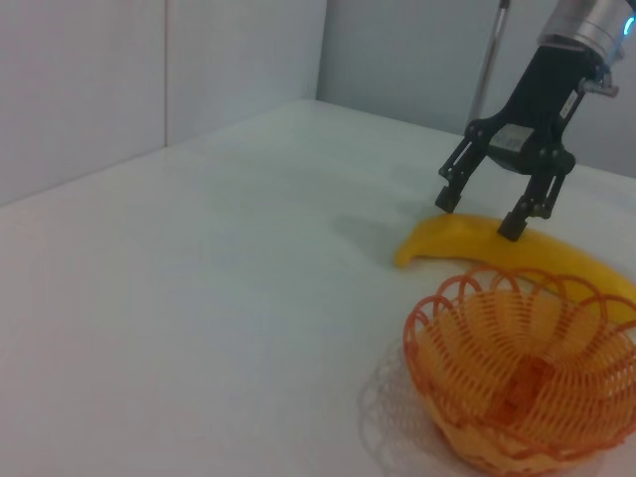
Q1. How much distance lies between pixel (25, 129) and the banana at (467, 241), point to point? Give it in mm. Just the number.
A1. 402

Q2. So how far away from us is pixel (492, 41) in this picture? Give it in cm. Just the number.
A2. 90

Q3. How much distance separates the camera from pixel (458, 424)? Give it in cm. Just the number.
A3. 29

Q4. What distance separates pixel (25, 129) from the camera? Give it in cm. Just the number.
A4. 54

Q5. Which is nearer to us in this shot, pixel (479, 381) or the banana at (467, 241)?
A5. pixel (479, 381)

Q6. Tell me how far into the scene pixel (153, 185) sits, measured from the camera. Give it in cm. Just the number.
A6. 62

